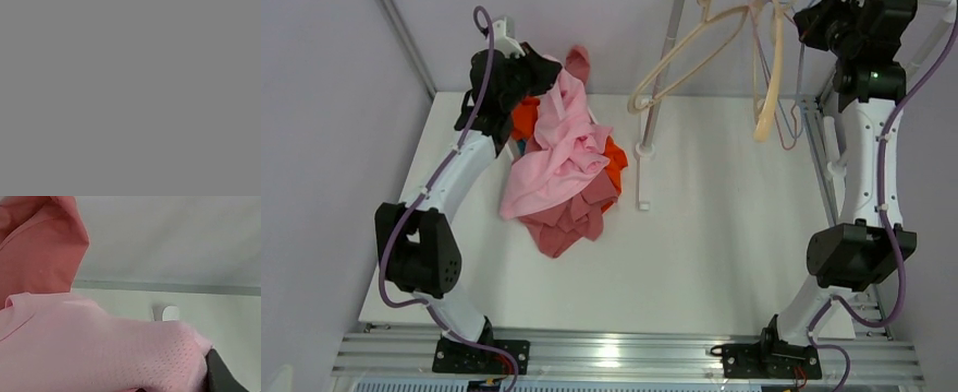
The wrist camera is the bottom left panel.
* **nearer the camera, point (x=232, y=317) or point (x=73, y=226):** Point (x=73, y=226).
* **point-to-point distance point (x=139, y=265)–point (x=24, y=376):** 44.0 centimetres.
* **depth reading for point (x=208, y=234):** 52.9 centimetres.
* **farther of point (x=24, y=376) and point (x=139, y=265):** Point (x=139, y=265).
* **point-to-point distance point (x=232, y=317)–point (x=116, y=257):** 22.9 centimetres.
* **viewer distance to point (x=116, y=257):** 53.2 centimetres.
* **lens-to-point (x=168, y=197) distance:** 44.8 centimetres.
